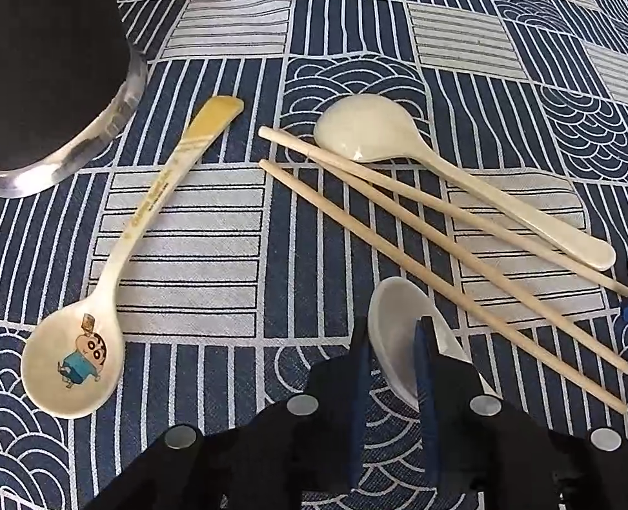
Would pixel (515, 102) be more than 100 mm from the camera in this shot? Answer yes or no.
Yes.

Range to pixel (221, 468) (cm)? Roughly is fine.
About 7 cm.

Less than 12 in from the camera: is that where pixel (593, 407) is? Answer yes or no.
Yes.

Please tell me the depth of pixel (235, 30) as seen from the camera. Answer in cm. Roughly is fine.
About 20 cm.

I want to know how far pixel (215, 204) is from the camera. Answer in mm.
About 157 mm.

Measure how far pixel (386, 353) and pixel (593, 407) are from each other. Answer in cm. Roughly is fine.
About 10 cm.

